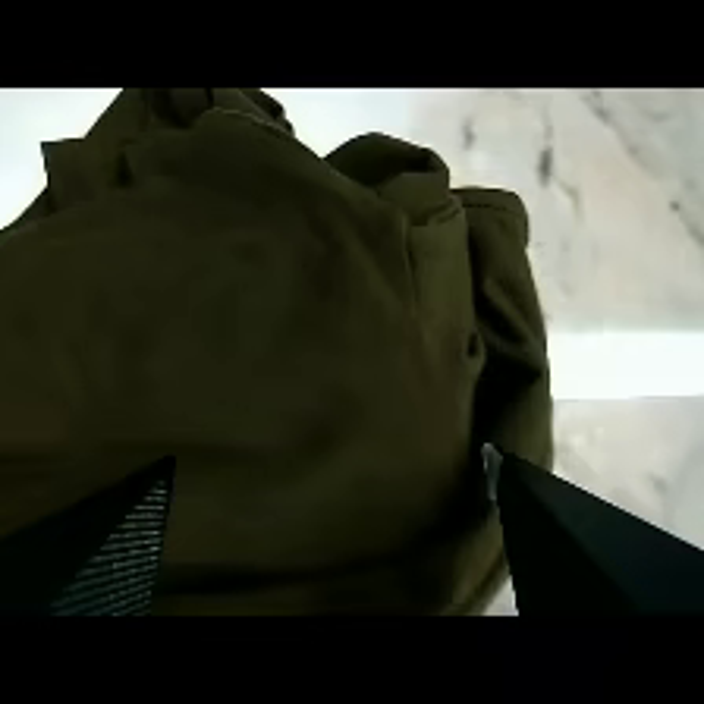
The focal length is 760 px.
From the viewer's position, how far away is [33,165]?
0.912 feet
